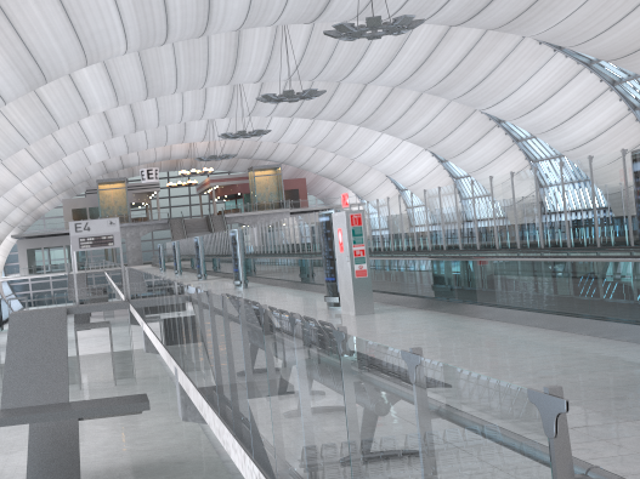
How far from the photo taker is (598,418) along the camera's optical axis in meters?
7.60

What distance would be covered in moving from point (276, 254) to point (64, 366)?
46.4ft

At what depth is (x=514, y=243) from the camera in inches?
742

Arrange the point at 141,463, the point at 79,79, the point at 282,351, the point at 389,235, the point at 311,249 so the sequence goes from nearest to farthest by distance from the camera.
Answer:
the point at 282,351
the point at 389,235
the point at 141,463
the point at 311,249
the point at 79,79

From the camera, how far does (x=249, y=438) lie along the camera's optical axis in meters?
7.16

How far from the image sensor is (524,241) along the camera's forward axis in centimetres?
1842

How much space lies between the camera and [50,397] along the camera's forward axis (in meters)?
26.5

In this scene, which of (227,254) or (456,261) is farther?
(227,254)

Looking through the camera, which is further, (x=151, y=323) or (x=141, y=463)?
(x=141, y=463)

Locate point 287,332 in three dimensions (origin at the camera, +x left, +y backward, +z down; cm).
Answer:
(16, -534, 46)

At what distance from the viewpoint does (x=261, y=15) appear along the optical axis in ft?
164

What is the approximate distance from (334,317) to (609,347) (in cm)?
786

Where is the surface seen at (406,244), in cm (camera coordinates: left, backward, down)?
(-197, -2511, 11)

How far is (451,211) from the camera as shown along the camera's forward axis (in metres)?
21.9

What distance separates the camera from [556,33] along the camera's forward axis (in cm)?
5407

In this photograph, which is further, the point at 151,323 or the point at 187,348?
the point at 151,323

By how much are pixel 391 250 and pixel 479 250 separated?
677 centimetres

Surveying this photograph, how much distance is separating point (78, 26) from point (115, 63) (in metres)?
17.0

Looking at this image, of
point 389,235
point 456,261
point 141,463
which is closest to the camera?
point 456,261

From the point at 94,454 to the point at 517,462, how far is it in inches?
1330

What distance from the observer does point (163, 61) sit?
6320cm

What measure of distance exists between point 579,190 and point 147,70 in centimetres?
5035

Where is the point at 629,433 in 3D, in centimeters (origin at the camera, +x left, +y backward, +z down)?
(-195, -703, 123)
